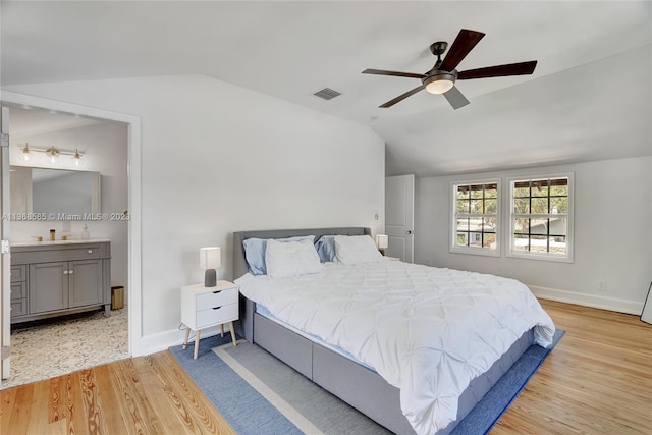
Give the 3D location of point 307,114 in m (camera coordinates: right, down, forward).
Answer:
(-0.27, -1.48, 4.28)

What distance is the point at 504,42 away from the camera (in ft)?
8.41

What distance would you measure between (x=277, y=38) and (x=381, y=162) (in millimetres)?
3421

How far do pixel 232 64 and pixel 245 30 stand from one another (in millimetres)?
744

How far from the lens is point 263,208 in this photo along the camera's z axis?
3807mm

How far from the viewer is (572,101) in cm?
357

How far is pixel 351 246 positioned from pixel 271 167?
151cm

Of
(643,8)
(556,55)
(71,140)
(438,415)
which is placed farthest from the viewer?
(71,140)

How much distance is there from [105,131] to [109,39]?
9.85 feet

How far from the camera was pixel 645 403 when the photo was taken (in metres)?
2.17

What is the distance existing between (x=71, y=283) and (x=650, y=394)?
582 cm

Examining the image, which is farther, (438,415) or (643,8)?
(643,8)

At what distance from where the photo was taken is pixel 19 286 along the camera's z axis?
10.9 ft

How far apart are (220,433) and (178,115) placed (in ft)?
9.44

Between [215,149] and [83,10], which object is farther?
[215,149]

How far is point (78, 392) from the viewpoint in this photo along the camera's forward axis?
2275mm

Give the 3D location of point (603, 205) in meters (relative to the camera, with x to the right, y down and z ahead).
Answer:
(4.06, -0.18, 4.34)

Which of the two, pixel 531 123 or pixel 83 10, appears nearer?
pixel 83 10

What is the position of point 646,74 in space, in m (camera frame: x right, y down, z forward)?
(3.30, -1.47, 3.06)

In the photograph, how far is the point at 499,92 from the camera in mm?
3785

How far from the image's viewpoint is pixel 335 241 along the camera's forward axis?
409 centimetres

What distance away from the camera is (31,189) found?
3801mm

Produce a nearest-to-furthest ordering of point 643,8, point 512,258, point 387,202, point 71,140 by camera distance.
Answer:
point 643,8 → point 71,140 → point 512,258 → point 387,202
